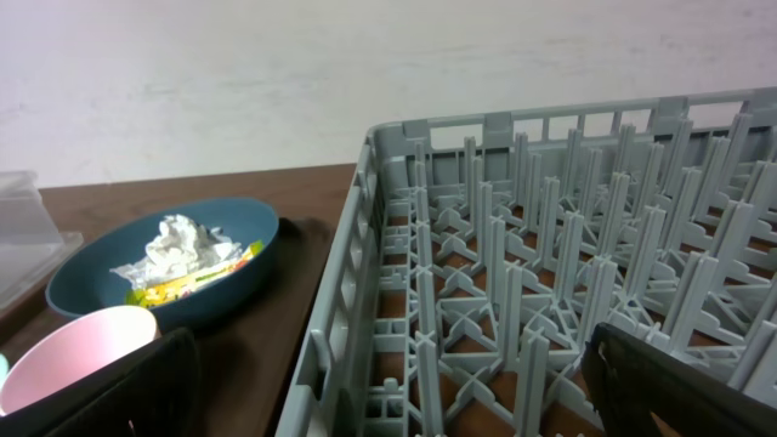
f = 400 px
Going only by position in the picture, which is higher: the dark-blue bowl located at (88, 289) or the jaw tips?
In the picture, the dark-blue bowl located at (88, 289) appears higher than the jaw tips.
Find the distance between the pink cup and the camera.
Close to 9.4 inches.
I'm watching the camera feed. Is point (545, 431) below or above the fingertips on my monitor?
In the photo, point (545, 431) is below the fingertips.
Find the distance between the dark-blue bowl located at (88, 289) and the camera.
Close to 14.2 inches.
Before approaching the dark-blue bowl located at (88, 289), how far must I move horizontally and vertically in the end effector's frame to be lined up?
Move 10.8 inches left and 5.5 inches down.
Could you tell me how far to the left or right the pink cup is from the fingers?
I'd say 6.5 inches left.
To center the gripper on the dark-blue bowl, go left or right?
I'd say left.
